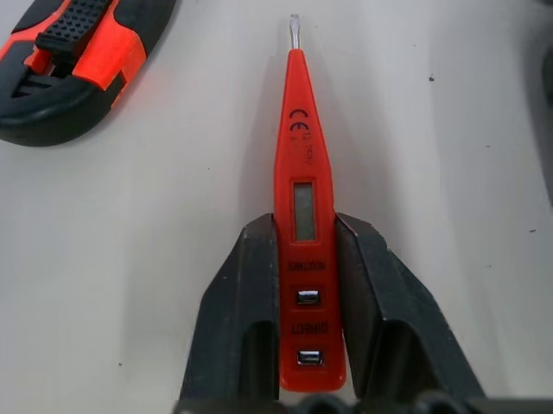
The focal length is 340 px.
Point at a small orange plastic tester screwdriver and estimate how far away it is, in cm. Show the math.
Pixel: (304, 216)
Edge pixels: (275, 204), (333, 202)
Span in pixels = sqrt((333 - 275)^2 + (204 - 202)^2) = 58 px
Real span: about 1.5 cm
Depth = focal length * real span / span in pixels = 340 * 1.5 / 58 = 8.8 cm
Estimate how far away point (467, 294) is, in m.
0.094
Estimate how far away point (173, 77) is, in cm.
11.7
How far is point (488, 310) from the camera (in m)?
0.093
